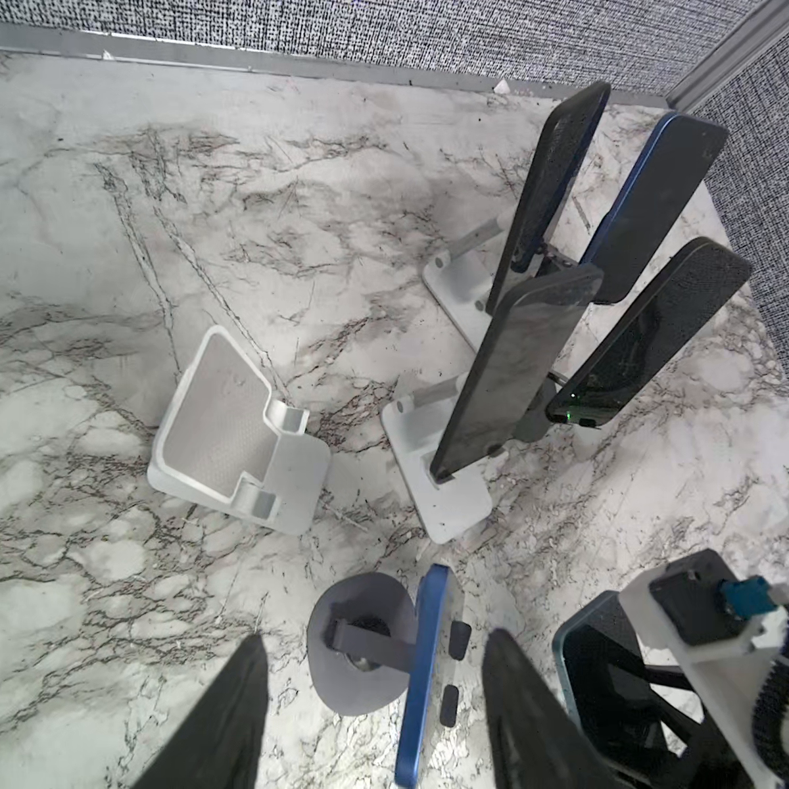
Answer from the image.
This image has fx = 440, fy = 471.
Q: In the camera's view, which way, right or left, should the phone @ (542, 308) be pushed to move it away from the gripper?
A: right
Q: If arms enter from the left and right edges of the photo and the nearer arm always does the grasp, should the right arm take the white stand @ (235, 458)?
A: no
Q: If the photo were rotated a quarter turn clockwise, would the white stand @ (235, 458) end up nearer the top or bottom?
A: top
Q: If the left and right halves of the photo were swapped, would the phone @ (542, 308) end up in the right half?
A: no
